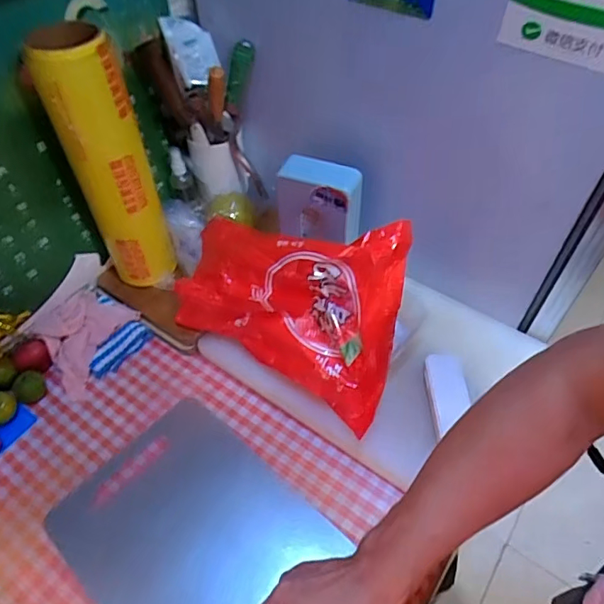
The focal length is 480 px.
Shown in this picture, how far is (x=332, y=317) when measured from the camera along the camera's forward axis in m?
0.597

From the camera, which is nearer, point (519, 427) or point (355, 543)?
point (519, 427)

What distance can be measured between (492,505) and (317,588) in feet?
0.506

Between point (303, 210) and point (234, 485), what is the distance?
0.394 m

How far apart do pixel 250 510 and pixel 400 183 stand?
2.528ft

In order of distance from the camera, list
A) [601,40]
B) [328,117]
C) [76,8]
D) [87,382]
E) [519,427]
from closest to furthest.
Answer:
[519,427] < [601,40] < [76,8] < [87,382] < [328,117]

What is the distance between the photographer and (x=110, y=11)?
644mm

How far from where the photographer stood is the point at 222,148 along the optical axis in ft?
2.597

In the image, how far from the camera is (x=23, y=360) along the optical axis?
707 mm

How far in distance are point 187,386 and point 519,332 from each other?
497 mm

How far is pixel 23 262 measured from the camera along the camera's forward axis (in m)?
0.698

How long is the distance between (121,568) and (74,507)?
0.343ft

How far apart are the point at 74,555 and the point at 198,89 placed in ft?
2.158

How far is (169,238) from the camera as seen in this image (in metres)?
0.769

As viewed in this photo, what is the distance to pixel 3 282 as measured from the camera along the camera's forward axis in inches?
26.88

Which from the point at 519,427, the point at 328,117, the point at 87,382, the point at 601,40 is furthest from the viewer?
the point at 328,117

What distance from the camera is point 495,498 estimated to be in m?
0.384

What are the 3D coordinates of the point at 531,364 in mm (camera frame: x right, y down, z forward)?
(188, 51, 396)

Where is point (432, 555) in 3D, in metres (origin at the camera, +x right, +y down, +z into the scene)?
(0.102, 0.200, 0.381)

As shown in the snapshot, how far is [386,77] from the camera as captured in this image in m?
0.736

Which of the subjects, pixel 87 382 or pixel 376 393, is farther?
pixel 87 382

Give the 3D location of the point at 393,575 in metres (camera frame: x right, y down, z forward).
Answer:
(0.072, 0.215, 0.378)

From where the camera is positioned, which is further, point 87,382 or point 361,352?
point 87,382
